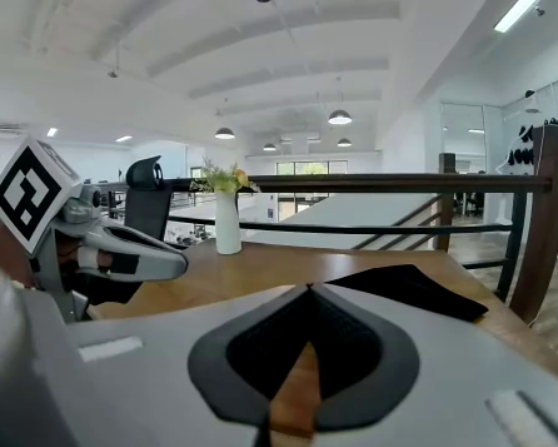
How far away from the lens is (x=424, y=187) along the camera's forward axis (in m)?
0.607

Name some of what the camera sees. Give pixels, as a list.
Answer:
- bag [407,287]

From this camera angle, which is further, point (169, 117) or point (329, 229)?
point (169, 117)

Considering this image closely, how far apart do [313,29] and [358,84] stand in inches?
77.69

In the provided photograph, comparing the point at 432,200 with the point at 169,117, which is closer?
the point at 432,200

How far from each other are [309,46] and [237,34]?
4.709ft

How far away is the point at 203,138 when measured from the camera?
5274mm

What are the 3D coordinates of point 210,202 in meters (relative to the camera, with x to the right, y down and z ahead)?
(-1.902, -0.557, 5.220)

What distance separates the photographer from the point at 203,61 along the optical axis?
10.513ft

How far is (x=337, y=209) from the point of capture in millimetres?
2205

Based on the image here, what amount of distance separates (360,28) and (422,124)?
2086mm

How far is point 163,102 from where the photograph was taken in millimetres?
4159

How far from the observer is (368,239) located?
206.7 centimetres

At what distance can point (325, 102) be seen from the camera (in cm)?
453.7

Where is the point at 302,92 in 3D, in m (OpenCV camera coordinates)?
(0.521, -3.441, 4.225)

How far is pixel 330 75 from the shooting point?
11.435 ft

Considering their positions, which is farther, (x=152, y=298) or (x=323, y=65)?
(x=323, y=65)

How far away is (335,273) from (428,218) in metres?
2.015
